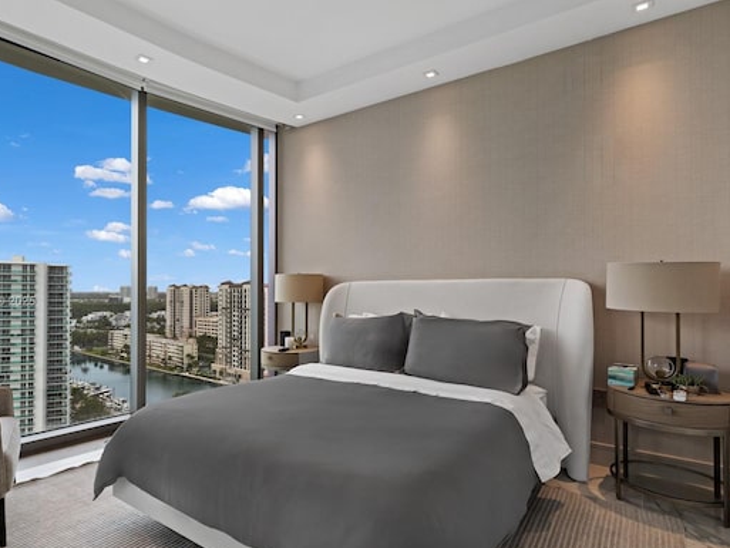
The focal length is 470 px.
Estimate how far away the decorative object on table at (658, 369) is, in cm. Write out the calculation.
Opposite edges: (645, 368), (675, 368)
Actual size: about 16.9 cm
Size in the image = 675 - 645 = 30 px
Distance from the camera = focal length * actual size / size in the image = 470 * 16.9 / 30 = 264.8 cm
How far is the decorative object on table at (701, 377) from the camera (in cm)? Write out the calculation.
Opposite edges: (683, 376), (719, 376)
Actual size: about 19.5 cm
Size in the image = 719 - 683 = 36 px
Distance from the camera = focal length * actual size / size in the image = 470 * 19.5 / 36 = 254.6 cm
